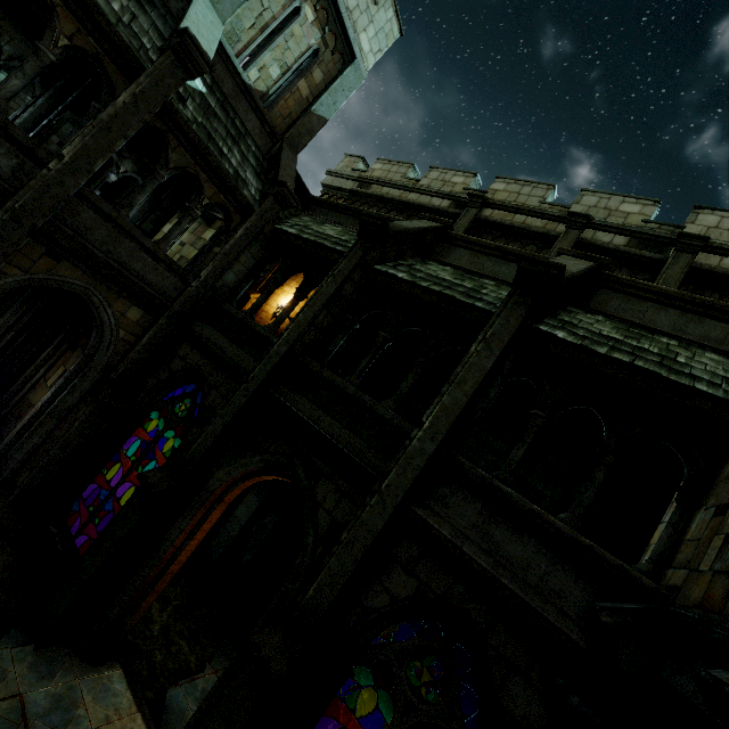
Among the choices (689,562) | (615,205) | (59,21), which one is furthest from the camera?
(615,205)

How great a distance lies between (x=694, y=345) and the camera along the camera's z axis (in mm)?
5844

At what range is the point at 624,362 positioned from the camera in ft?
18.0

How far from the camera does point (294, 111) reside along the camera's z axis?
1036 cm

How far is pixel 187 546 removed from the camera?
655 centimetres

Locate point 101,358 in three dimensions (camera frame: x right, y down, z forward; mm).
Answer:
(-6004, -143, 8336)

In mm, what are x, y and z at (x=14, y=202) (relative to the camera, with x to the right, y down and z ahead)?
(-5796, -2686, 6031)

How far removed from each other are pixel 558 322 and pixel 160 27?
928cm

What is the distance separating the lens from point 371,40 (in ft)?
35.9

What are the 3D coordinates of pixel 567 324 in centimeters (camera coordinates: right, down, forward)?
(338, -67, 605)

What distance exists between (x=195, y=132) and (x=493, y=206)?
379 inches

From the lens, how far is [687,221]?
10078 mm

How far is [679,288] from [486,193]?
6845mm

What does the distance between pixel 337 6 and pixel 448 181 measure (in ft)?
21.5

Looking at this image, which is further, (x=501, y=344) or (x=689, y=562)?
(x=501, y=344)

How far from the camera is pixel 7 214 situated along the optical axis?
6043 millimetres

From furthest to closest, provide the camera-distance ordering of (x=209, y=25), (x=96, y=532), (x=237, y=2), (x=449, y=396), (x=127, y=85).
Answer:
(x=96, y=532), (x=237, y=2), (x=209, y=25), (x=127, y=85), (x=449, y=396)

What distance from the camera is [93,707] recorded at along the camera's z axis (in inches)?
221

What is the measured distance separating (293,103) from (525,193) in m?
8.08

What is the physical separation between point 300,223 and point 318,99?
3.77 meters

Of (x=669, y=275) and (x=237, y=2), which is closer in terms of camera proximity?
(x=237, y=2)

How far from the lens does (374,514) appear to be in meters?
5.08

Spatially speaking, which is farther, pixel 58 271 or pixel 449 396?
pixel 58 271
